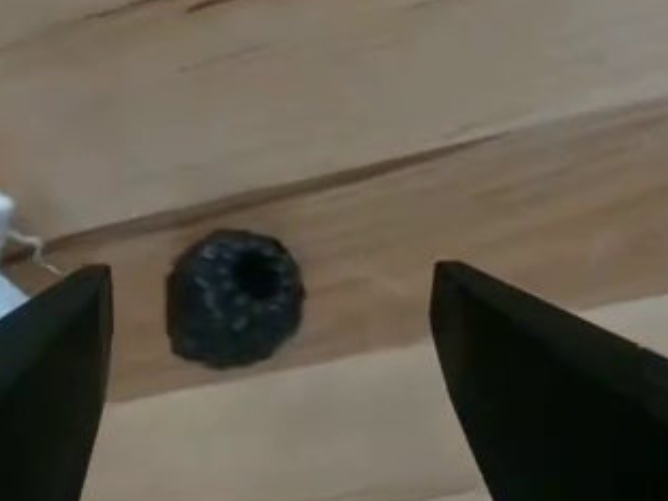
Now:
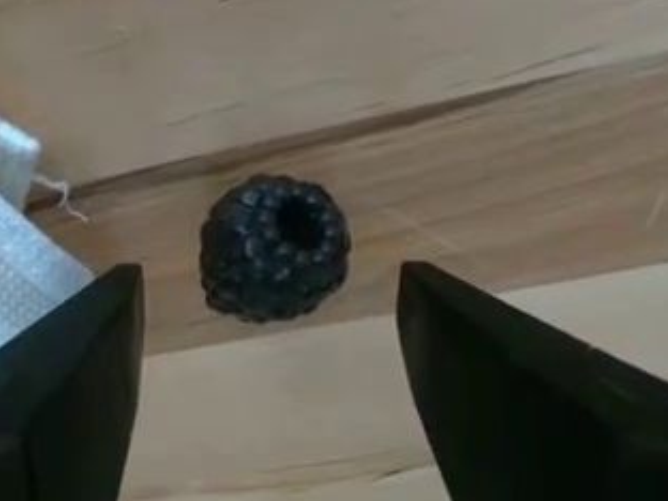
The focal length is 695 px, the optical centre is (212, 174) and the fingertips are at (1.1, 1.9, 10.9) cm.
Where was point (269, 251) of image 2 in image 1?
[228, 302]
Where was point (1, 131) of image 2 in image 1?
out of view
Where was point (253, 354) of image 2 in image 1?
[216, 399]
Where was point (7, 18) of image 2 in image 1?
out of view
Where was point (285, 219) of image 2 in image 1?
[243, 271]
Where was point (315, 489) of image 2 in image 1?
out of view
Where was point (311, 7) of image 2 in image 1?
[264, 76]
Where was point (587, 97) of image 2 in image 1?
[520, 154]
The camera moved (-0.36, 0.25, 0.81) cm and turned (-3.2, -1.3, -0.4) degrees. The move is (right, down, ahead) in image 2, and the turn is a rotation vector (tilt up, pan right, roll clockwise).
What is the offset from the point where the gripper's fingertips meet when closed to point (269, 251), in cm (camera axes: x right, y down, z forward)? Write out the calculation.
Same point in image 1: (228, 302)
Lens distortion: small
Corrected for the turn = (228, 302) rotated by (3.2, 1.3, 0.4) degrees = (243, 262)
Shift in x = 243 - 269 = -26 px
Pixels from centre = 243 - 212 = 31 px
Depth = (focal length * move right - pixels from centre * move ahead) / shift = (695 * (-0.36) - 31 * 0.81) / (-26) = (-250.2 - 25.11) / (-26) = -275.31 / (-26) = 10.6 cm
Right of the camera = (x - centre x) * depth / focal length = (269 - 212) * 10.6 / 695 = 0.9 cm
Down from the camera = (y - centre y) * depth / focal length = (251 - 174) * 10.6 / 695 = 1.2 cm
From the fingertips = (right, down, depth) - fingertips = (0.9, 1.2, 10.6) - (1.1, 1.9, 10.9) = (-0.2, -0.7, -0.3) cm
Between the fingers? yes
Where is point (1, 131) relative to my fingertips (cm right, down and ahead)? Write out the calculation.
Same point in image 1: out of view, so can't triangulate
Depth by eye ~ 10.3 cm
Right of the camera = (x - centre x) * depth / focal length = (1 - 212) * 10.3 / 695 = -3.1 cm
Down from the camera = (y - centre y) * depth / focal length = (131 - 174) * 10.3 / 695 = -0.6 cm
From the fingertips = (right, down, depth) - fingertips = (-3.1, -0.6, 10.3) - (1.1, 1.9, 10.9) = (-4.2, -2.5, -0.6) cm
Between the fingers? no
